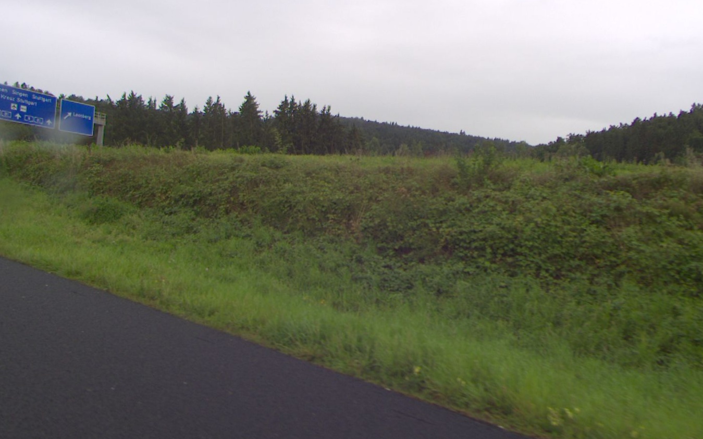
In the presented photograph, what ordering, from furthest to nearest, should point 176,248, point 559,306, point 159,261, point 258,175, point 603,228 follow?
point 258,175 → point 176,248 → point 159,261 → point 603,228 → point 559,306

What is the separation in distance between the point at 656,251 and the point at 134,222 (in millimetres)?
11280

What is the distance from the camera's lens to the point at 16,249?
908 cm

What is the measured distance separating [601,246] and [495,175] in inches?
129

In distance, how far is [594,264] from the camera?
8.22m

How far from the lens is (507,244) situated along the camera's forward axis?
28.9 feet

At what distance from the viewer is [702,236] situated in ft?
24.6

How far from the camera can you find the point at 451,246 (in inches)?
378

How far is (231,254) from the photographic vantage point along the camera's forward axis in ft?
34.3

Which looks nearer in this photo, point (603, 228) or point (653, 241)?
point (653, 241)

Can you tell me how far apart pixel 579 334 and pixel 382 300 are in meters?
3.10

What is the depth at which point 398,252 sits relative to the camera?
9.88 metres

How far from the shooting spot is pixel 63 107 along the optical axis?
6860 centimetres

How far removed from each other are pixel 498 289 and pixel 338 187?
4.99 m

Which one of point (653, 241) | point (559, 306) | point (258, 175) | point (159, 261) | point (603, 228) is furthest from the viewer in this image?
point (258, 175)

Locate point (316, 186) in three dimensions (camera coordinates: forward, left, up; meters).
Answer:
(11.98, 0.80, 0.74)

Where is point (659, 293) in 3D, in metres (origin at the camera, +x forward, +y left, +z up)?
(7.35, -4.48, -1.04)

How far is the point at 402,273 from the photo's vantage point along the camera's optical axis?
927 centimetres

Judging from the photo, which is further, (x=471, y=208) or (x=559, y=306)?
(x=471, y=208)

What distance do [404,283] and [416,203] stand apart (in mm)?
2141

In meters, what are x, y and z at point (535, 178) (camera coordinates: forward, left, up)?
(10.62, -3.87, 0.83)

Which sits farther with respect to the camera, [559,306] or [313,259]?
[313,259]

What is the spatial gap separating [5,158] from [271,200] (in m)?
13.4
